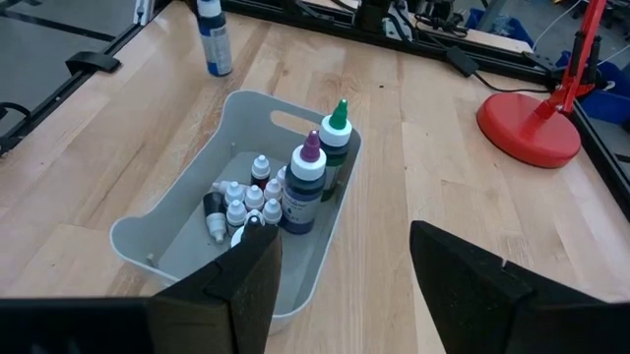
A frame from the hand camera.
Seen from the gripper's frame, the fingertips reach the blue bottle at pixel (213, 29) by moving 138 mm left, 93 mm up and 331 mm forward.
The green-tipped bottle at pixel (336, 128) has a depth from the camera of 268 mm.
For the arm to point straight at the green-tipped bottle at pixel (336, 128), its up/down shift in the gripper's own frame is 2 mm up.
Lining my fingers up with the purple bottle at pixel (305, 178) takes a sideways move of 19 mm left.
Relative to the end effector, the cap at pixel (272, 211) falls on the left.
To be level with the purple bottle at pixel (305, 178), the gripper must still advance 142 mm.
